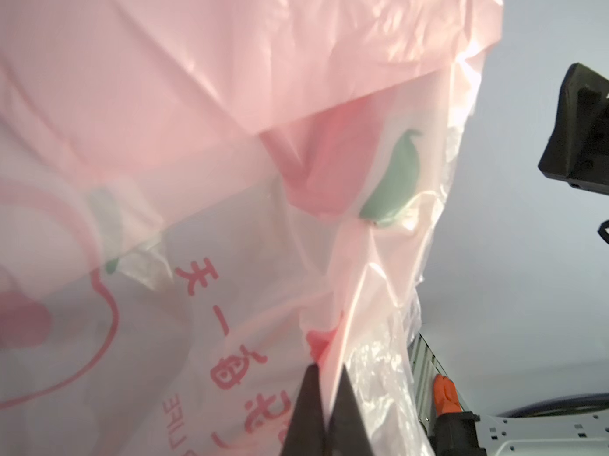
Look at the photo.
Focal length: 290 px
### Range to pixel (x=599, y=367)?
651 millimeters

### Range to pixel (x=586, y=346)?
646 millimeters

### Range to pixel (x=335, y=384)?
73 millimeters

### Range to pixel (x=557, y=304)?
638 millimeters

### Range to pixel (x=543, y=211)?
586 millimeters

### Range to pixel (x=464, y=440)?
441 millimeters

